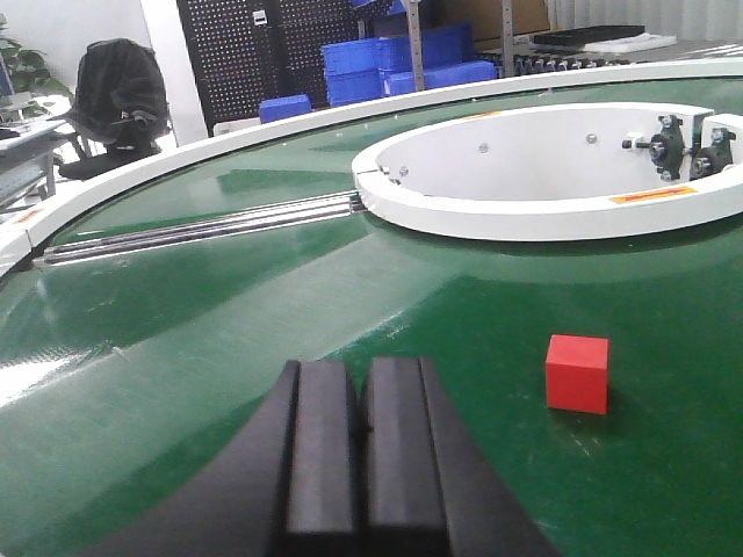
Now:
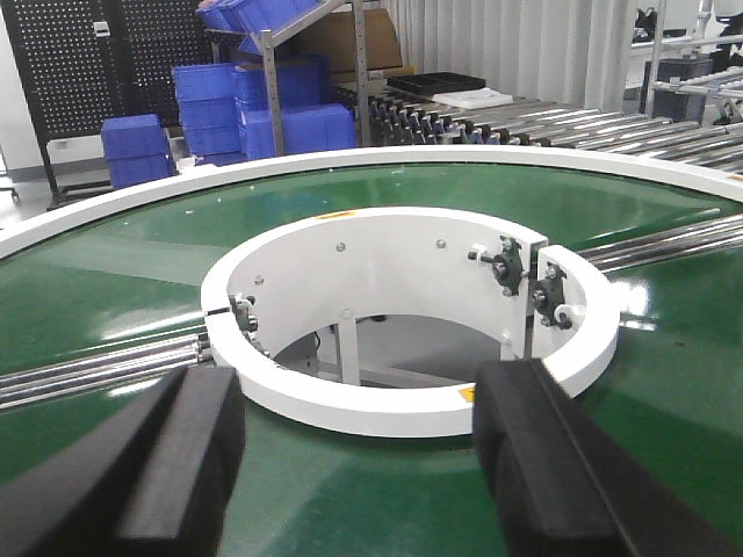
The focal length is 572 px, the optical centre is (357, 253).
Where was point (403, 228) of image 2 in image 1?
[550, 125]
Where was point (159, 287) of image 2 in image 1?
[315, 175]
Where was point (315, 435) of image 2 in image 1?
[461, 246]
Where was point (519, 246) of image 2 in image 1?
[680, 122]
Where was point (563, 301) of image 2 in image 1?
[731, 161]
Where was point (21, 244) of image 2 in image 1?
[199, 157]
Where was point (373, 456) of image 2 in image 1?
[518, 256]
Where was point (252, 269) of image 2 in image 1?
[398, 157]
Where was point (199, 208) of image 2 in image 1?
[347, 131]
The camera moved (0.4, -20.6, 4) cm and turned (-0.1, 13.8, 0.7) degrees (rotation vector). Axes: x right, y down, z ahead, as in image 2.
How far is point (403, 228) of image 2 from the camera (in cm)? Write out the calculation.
In image 1: (550, 125)
Lens distortion: small
With the camera's turn undone = (550, 125) rotated by (0.1, -13.8, -0.7) degrees = (404, 129)
Shift in y = 129 - 228 = -99 px
Pixels from centre = 129 - 253 = -124 px
Depth = (focal length * move down - pixels from centre * move ahead) / shift = (572 * (-20.6) - (-124) * 4) / (-99) = (-11783.2 - (-496)) / (-99) = -11287.2 / (-99) = 114.0 cm
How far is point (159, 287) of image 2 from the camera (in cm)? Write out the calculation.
In image 1: (315, 175)
Lens distortion: small
With the camera's turn undone = (315, 175) rotated by (0.1, -13.8, -0.7) degrees = (170, 172)
Shift in y = 172 - 287 = -115 px
Pixels from centre = 172 - 253 = -81 px
Depth = (focal length * move down - pixels from centre * move ahead) / shift = (572 * (-20.6) - (-81) * 4) / (-115) = (-11783.2 - (-324)) / (-115) = -11459.2 / (-115) = 99.6 cm
